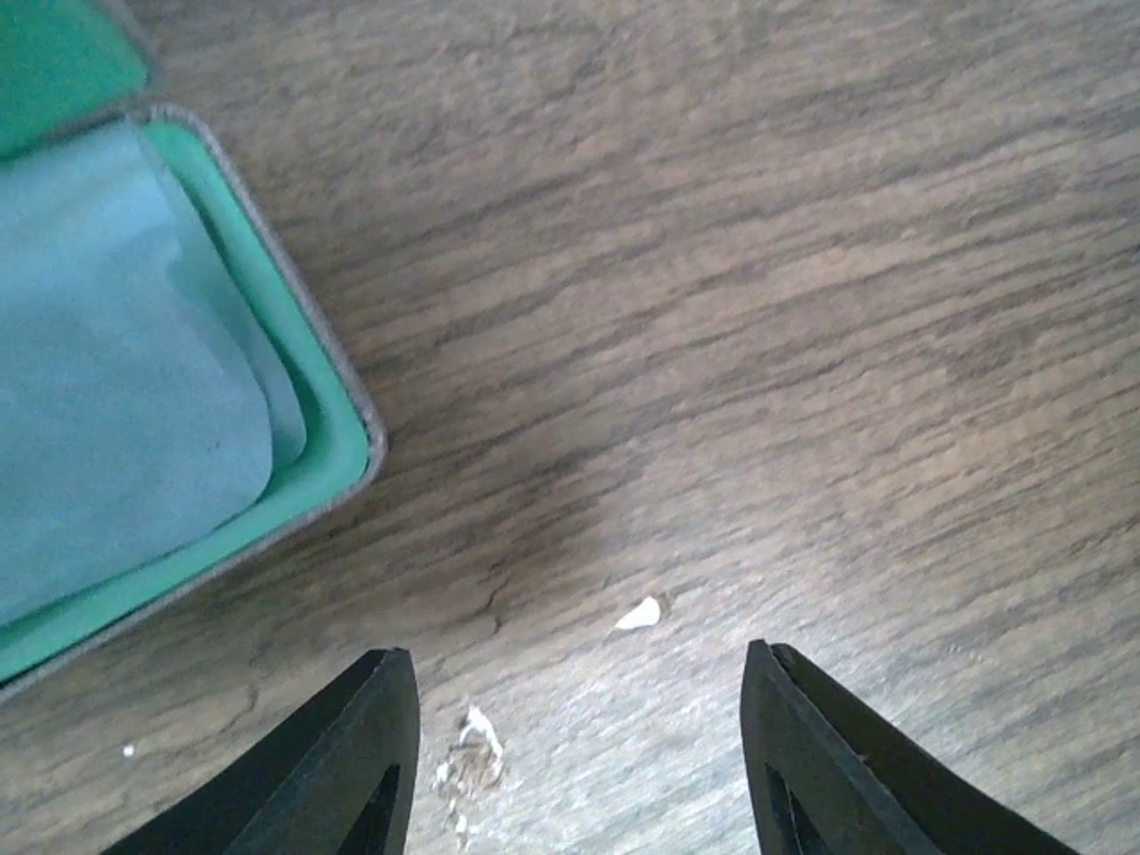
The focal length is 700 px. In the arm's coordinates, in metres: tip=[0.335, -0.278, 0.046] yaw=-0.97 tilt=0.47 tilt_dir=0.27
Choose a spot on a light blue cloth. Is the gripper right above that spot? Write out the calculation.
Light blue cloth: pixel (152, 410)
Going straight down, the gripper lands at: (550, 619)
Offset right in the image ≈ -0.066 m
Offset up in the image ≈ 0.039 m
Image right, in the arm's axes = (cos(yaw), sin(yaw)) = (cos(-0.97), sin(-0.97)) = (0.565, -0.825)
Image up, in the arm's axes = (-sin(yaw), cos(yaw)) = (0.825, 0.565)
Move = offset right · image right + offset up · image up = -0.066 · (0.565, -0.825) + 0.039 · (0.825, 0.565) = (-0.005, 0.076) m
Target = tip + move = (0.335, -0.278) + (-0.005, 0.076) = (0.330, -0.202) m
Distance to move = √((-0.005)² + 0.076²) = 0.076 m
Lined up (within 0.02 m)? 0.076 ≥ 0.02, so no
